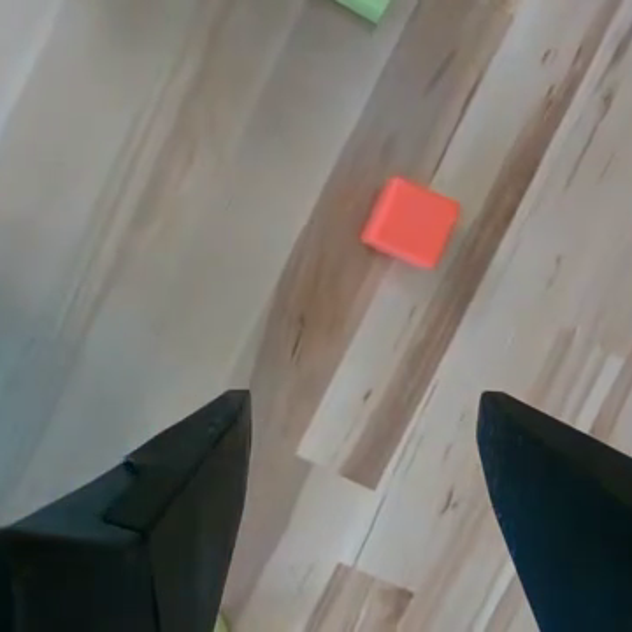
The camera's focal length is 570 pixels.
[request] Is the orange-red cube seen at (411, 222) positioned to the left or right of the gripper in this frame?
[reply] right
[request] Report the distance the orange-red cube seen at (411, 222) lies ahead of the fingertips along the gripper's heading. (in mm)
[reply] 144 mm
